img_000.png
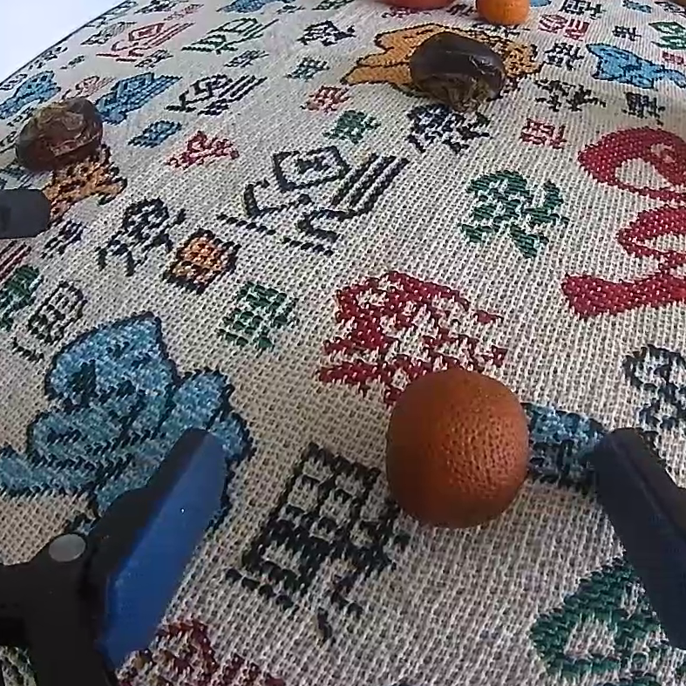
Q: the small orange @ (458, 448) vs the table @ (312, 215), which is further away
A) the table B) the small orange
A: A
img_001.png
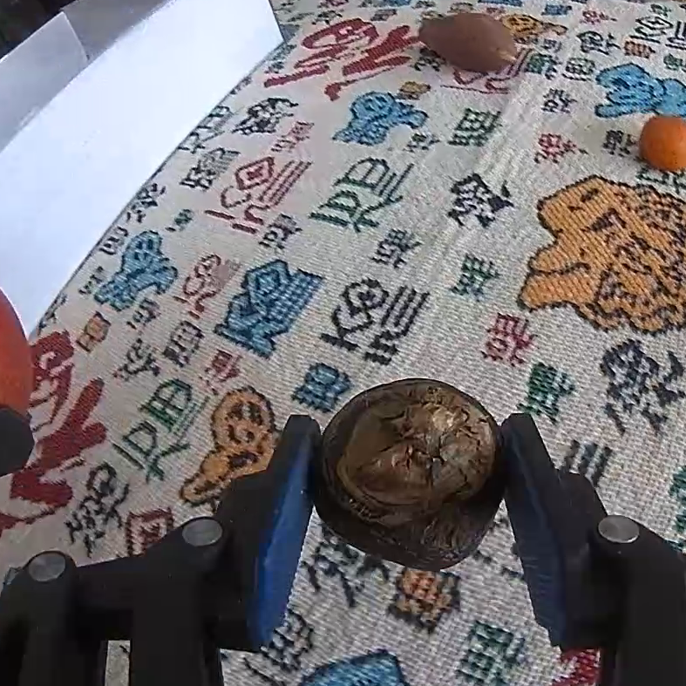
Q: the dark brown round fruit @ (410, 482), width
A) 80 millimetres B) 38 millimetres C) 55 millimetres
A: B
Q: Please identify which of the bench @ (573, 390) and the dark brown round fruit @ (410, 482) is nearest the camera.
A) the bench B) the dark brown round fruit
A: B
